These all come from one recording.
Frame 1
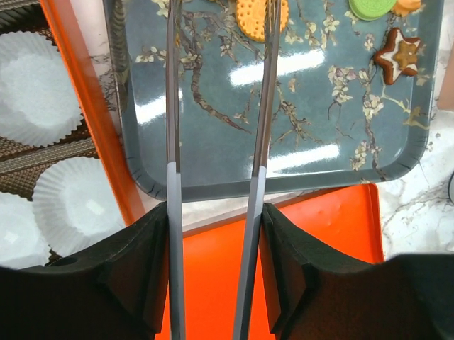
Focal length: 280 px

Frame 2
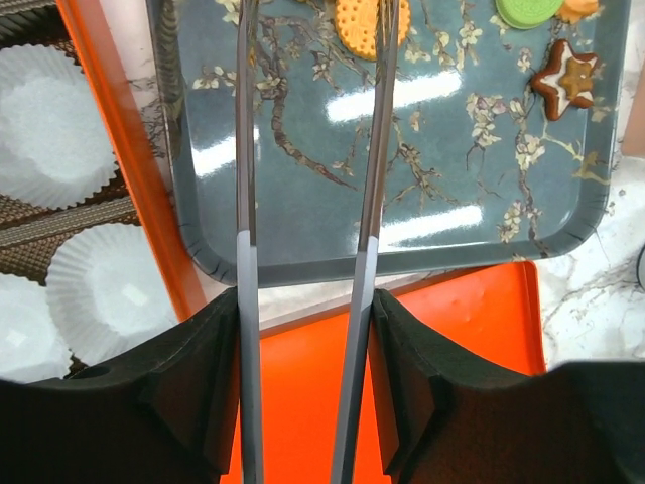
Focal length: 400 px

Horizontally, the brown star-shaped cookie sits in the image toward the right.
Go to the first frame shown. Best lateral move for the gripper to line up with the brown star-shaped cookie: right.
